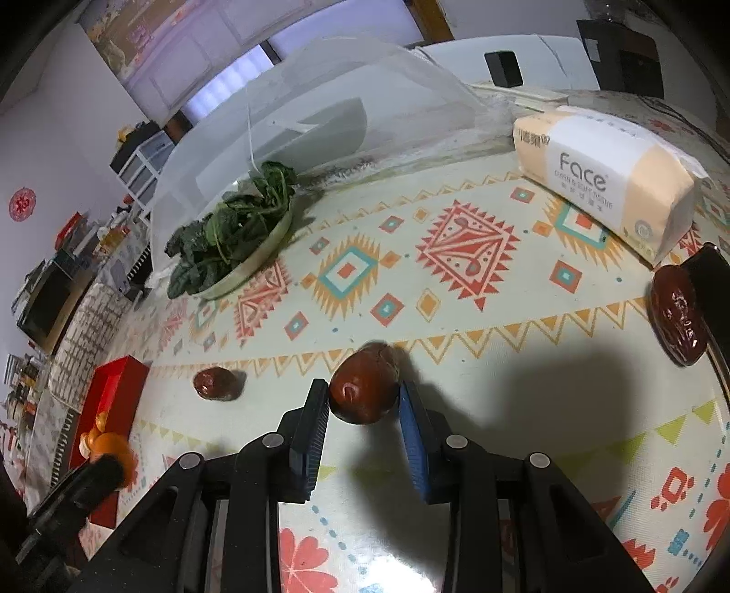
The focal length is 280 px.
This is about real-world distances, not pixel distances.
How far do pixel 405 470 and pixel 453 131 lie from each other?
287mm

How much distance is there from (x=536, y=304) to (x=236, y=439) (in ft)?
0.673

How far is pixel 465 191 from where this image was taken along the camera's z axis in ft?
0.692

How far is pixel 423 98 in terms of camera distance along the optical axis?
22.4 cm

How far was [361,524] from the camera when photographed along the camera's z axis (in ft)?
0.343

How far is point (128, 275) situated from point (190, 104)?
106.9 cm

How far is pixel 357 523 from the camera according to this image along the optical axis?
0.105 metres

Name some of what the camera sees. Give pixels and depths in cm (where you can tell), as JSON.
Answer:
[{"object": "translucent mesh food cover", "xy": [320, 114]}, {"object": "red-brown date", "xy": [364, 389], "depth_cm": 10.8}]

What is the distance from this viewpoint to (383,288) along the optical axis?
0.613 ft

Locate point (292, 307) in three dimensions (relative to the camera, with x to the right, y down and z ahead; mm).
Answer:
(-54, -6, 218)

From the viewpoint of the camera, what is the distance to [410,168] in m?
0.269

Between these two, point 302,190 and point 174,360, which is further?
point 302,190

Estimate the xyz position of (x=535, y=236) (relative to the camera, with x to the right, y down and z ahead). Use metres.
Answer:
(0.116, -0.052, 0.154)

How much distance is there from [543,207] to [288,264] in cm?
22.7

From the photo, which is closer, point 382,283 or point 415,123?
point 382,283

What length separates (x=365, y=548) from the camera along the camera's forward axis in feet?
0.314

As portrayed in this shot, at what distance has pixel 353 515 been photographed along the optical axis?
109 millimetres

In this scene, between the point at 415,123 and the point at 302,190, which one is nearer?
the point at 415,123
